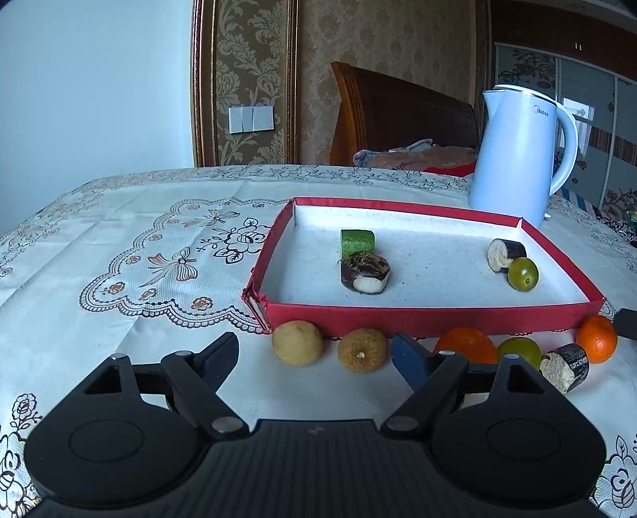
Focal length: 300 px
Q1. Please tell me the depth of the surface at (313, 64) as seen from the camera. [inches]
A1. 41.1

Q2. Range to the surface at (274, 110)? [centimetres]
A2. 97.6

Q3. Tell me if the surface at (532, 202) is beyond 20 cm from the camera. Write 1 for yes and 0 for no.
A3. 1

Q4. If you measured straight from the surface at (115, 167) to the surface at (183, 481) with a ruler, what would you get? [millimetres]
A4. 1009

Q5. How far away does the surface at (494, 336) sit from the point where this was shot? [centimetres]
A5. 19.8

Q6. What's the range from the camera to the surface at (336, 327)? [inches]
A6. 7.5

